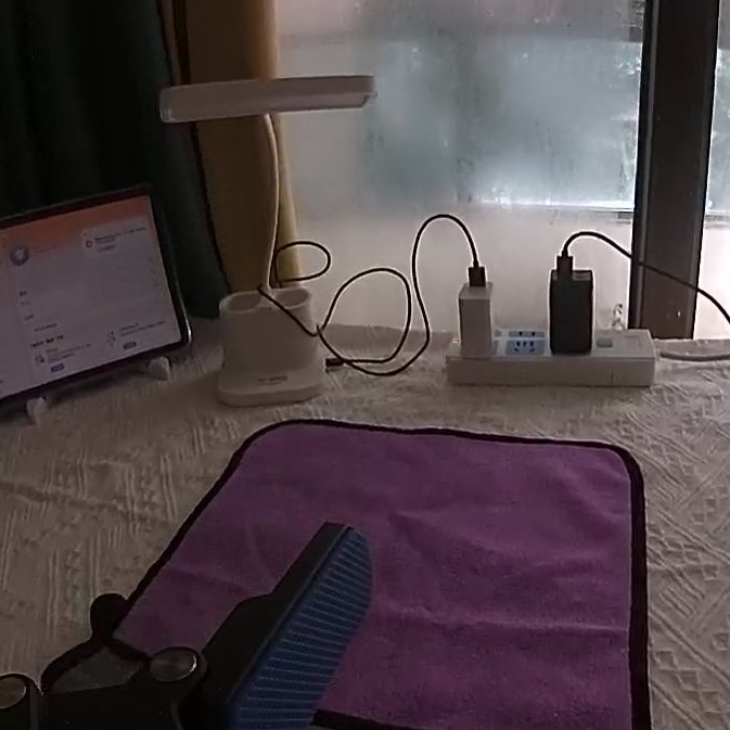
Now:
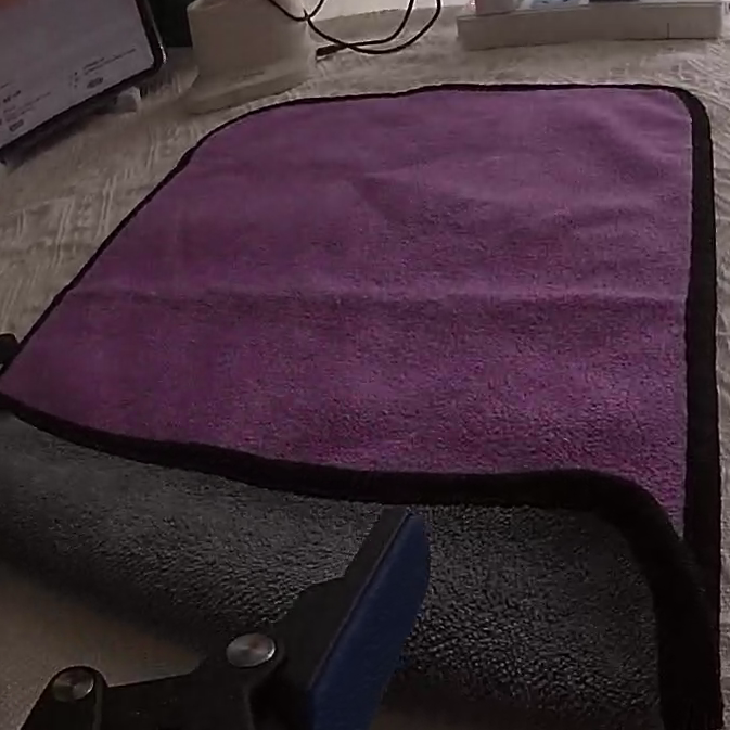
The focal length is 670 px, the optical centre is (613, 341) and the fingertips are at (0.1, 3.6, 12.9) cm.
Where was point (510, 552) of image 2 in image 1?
out of view
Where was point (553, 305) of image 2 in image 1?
[548, 633]
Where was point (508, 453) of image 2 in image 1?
[530, 724]
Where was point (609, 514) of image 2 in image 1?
out of view
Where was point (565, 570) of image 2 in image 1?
out of view
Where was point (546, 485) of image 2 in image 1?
out of view
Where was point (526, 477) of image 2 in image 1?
out of view
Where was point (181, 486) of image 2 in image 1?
out of view
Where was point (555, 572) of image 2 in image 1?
out of view
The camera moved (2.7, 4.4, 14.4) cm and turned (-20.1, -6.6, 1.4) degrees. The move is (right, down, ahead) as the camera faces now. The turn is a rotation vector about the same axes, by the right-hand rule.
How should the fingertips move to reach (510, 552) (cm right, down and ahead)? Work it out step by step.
Match in image 1: out of view, so can't triangulate
Depth by eye ≈ 14.5 cm
Right of the camera ≈ -2.3 cm
Down from the camera ≈ 4.8 cm
From the fingertips = (right, down, depth) - fingertips = (-2.3, 4.8, 14.5) - (0.1, 3.6, 12.9) = (-2.4, 1.2, 1.6) cm
Would closing now pinch that exact spot? maybe
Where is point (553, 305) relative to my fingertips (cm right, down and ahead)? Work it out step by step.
Match in image 1: (548, 633)
Lens distortion: too large to triangulate
Depth by eye ≈ 22.0 cm
Right of the camera = (x - centre x) · depth / focal length = (553 - 613) · 22.0 / 670 = -2.0 cm
Down from the camera = (y - centre y) · depth / focal length = (305 - 341) · 22.0 / 670 = -1.2 cm
From the fingertips = (right, down, depth) - fingertips = (-2.0, -1.2, 22.0) - (0.1, 3.6, 12.9) = (-2.1, -4.8, 9.1) cm
Would closing now pinch that exact spot? no
